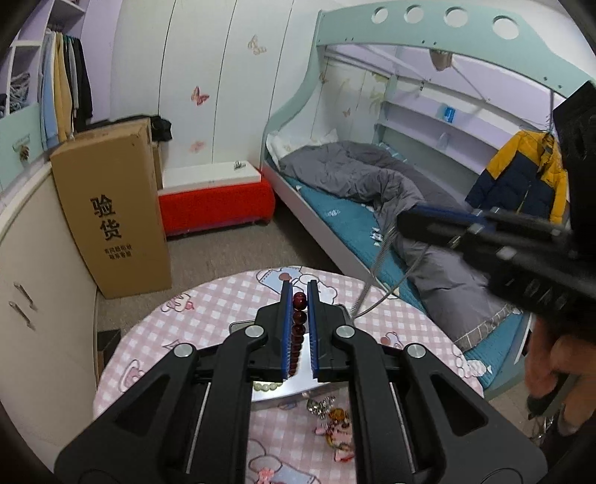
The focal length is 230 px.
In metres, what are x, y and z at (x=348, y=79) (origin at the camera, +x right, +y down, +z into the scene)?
(0.404, -1.250, 1.597)

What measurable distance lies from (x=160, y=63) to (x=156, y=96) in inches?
8.71

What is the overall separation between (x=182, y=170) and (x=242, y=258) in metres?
0.72

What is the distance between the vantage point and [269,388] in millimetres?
216

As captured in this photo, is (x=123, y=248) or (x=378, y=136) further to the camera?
(x=378, y=136)

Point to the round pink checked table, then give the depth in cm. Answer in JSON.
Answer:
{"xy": [209, 309], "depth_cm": 30.6}

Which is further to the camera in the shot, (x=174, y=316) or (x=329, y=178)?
(x=329, y=178)

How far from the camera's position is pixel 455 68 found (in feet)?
2.52

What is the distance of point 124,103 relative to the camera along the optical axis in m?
0.94

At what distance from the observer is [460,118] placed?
1.31 metres

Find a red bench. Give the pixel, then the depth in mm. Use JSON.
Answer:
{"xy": [216, 209], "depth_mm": 1368}

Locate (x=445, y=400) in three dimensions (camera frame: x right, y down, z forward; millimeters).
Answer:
(44, 51, 44)

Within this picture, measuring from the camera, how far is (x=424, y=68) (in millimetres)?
1428

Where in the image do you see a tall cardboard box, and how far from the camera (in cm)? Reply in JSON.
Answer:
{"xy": [112, 209], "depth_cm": 70.8}

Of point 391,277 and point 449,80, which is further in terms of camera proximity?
point 449,80

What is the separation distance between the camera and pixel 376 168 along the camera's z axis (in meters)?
1.23

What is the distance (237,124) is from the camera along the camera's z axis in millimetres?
1460

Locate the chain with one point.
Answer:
(373, 279)

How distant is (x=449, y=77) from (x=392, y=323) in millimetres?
1986

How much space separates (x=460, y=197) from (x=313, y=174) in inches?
46.88

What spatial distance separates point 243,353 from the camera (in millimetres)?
67
